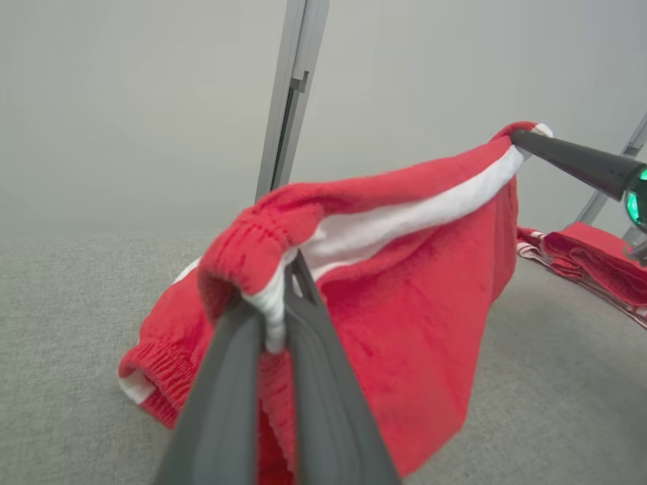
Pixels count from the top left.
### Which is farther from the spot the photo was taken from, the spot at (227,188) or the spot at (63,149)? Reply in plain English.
I'd go with the spot at (227,188).

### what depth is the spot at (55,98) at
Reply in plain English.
Estimated at 41.1 cm.

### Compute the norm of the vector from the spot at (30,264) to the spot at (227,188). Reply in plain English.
About 39.7 cm, straight-line.

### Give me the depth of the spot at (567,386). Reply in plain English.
I'd estimate 25.1 cm.

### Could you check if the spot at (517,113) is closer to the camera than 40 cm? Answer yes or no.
no

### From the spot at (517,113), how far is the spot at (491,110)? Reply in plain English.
The distance is about 8.2 cm.

